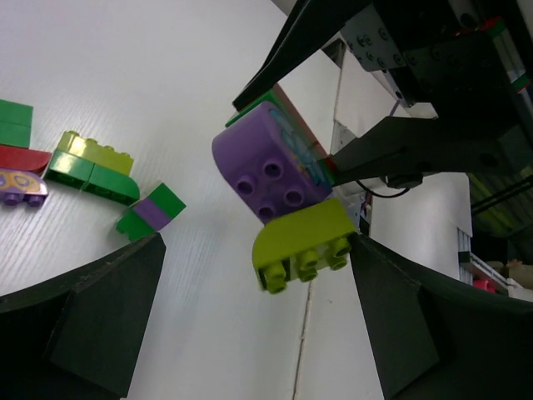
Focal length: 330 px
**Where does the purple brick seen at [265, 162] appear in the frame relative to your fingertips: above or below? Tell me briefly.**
The purple brick seen at [265, 162] appears above the fingertips in the frame.

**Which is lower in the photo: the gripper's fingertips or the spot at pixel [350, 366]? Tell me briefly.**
The spot at pixel [350, 366] is lower in the photo.

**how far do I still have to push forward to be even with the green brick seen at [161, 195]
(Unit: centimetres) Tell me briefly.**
11.6 centimetres in the pointing direction.

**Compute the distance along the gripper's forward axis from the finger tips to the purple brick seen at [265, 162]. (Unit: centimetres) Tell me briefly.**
About 2.4 centimetres.

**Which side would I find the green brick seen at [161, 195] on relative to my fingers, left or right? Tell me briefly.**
My answer: left.

